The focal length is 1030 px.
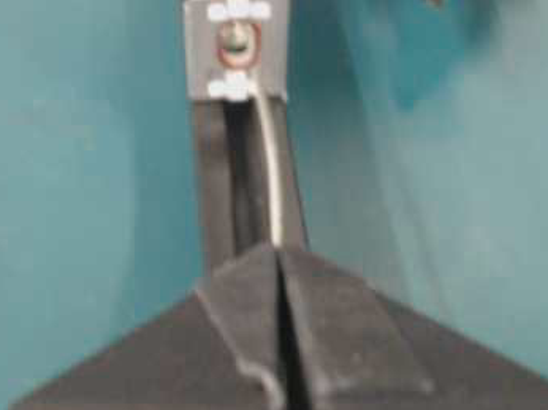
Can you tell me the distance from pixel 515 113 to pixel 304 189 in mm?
63

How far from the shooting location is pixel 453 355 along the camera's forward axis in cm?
9.8

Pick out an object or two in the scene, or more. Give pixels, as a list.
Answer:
- wire (273, 171)

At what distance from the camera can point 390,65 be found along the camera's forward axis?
0.926 ft

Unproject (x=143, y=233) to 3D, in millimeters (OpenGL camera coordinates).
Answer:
(-30, -7, -237)

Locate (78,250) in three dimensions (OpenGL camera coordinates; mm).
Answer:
(-44, -10, -233)

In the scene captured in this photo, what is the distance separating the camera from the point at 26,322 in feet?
0.72

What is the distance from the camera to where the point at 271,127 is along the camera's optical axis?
0.21 metres

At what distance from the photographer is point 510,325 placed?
0.23 m

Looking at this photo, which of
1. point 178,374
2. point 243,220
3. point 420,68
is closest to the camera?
point 178,374

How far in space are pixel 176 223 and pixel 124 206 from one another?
13 mm

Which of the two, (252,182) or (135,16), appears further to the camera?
(135,16)

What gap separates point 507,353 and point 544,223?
4.0 cm

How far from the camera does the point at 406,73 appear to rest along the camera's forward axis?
0.28 metres

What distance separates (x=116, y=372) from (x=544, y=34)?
0.763 ft

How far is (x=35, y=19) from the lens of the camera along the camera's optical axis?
0.29 metres

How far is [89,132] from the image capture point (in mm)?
258

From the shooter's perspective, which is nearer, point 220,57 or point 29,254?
point 220,57
